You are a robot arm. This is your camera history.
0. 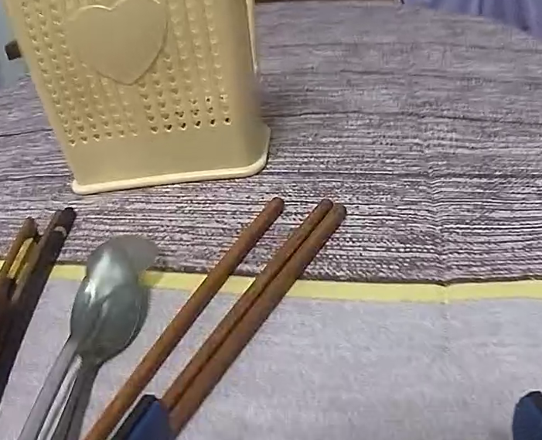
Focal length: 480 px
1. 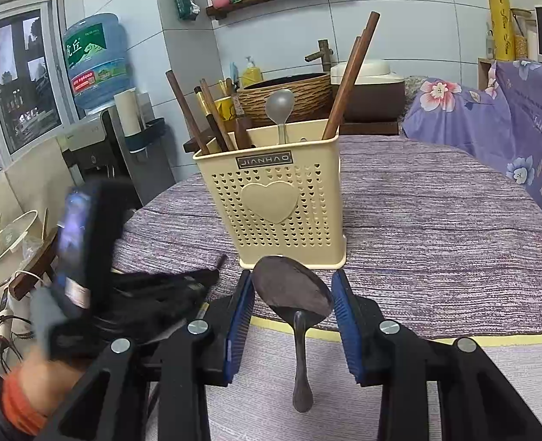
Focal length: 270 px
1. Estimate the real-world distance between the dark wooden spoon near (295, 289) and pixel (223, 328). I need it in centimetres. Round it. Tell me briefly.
Around 4 cm, point to point.
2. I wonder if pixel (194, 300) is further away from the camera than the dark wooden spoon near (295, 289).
Yep.
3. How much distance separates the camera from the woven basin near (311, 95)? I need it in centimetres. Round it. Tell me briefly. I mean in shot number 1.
83 cm.
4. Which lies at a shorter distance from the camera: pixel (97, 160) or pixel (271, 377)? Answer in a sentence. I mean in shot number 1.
It looks like pixel (271, 377) is nearer.
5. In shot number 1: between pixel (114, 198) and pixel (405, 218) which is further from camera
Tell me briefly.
pixel (405, 218)
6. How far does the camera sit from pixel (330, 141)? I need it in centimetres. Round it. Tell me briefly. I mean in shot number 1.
Somewhere near 21 cm.
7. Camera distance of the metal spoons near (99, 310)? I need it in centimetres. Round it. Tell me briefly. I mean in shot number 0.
20 cm or so.
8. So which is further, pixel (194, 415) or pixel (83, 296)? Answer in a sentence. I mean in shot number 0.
Pixel (83, 296) is further.
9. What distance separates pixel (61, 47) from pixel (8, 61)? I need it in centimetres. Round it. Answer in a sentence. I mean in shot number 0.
I'd say 94 cm.
